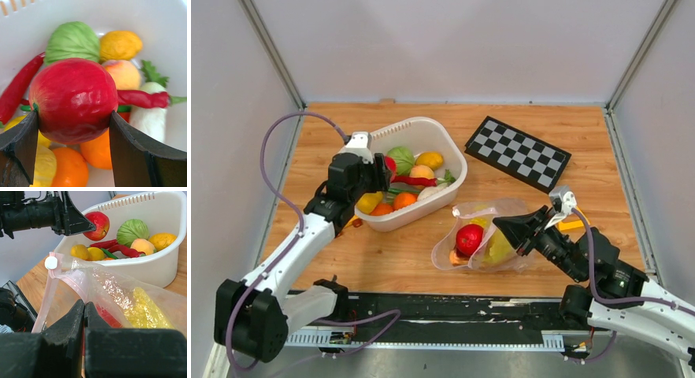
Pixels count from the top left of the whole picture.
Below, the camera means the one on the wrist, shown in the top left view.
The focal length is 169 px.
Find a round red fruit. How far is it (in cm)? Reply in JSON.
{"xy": [74, 99], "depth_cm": 12.1}
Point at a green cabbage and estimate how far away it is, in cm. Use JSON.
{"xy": [72, 41], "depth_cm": 23.5}
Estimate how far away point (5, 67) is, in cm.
25.8
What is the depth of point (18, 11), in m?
0.198
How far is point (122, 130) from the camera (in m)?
0.100
